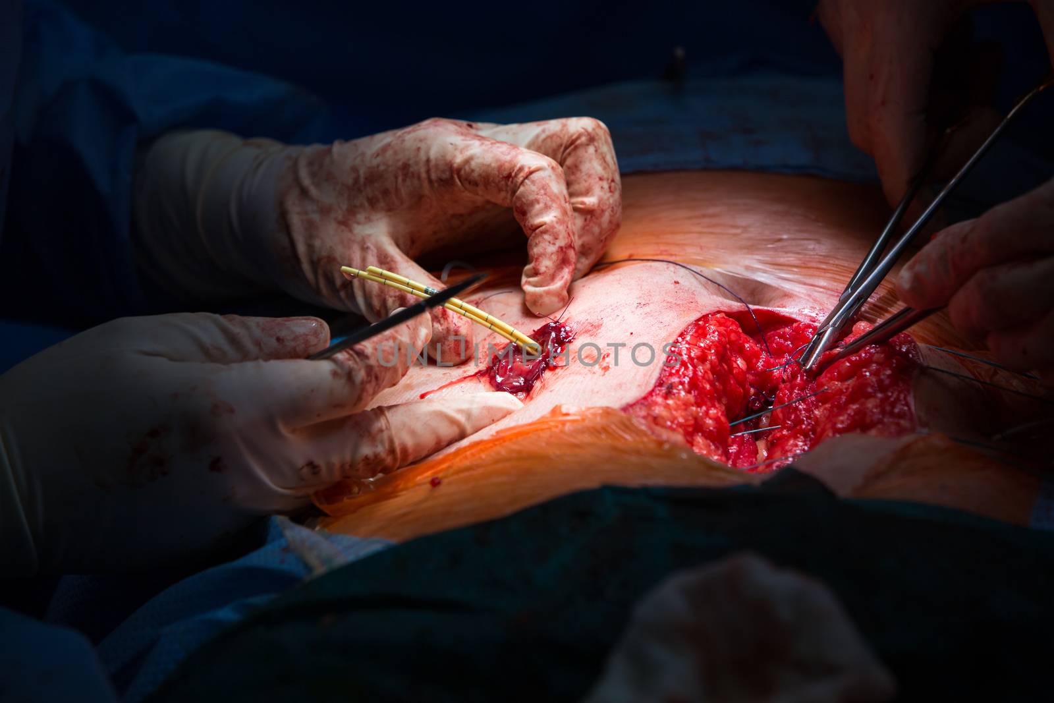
- Let me know the depth of the surface at column 964, row 140. [metres]
- 0.363 m
- Range to the surface at column 428, row 413 (metres)?
- 0.282 m
- Which is the closer of the two, the surface at column 769, row 150 or the blood-stained glove at column 379, row 211?
- The blood-stained glove at column 379, row 211
- Now find how far the surface at column 964, row 140 is from the blood-stained glove at column 379, row 211. [metres]
- 0.245 m
